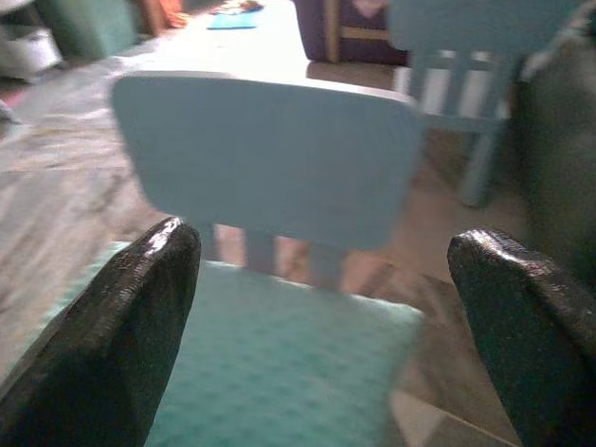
what depth is point (228, 134) at
A: 843 mm
B: 449 mm
C: 1582 mm
D: 240 mm
-> B
Along the optical axis, what's the offset from point (161, 369) to point (316, 103)?
A: 319 mm
B: 176 mm
-> A
Distance of point (211, 83) from the lens?
A: 262 mm
B: 423 mm
-> B
Does point (150, 270) lie farther from the camera than point (466, 71)?
A: No
B: Yes
-> A
